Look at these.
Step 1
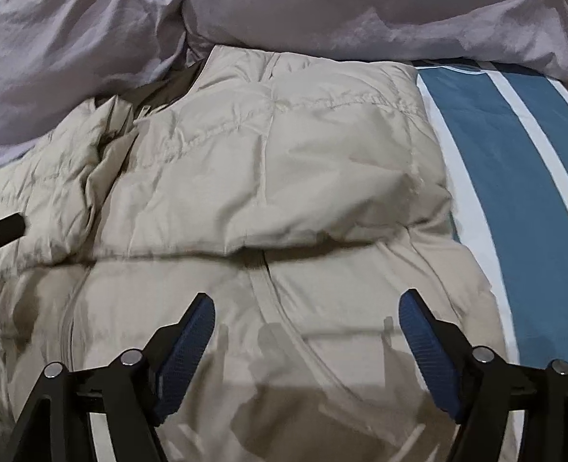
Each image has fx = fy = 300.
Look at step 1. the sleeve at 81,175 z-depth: 19.0 cm.
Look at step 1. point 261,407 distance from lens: 13.2 cm.
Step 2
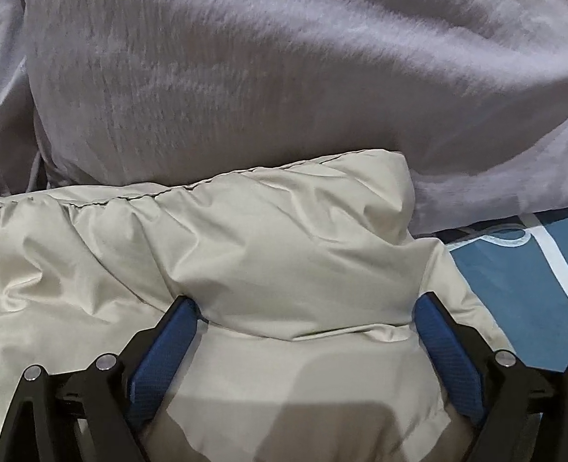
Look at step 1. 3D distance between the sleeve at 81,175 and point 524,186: 36.9 cm.
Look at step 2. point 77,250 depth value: 11.1 cm.
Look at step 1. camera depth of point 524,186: 19.9 cm.
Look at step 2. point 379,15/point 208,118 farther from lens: Point 208,118.
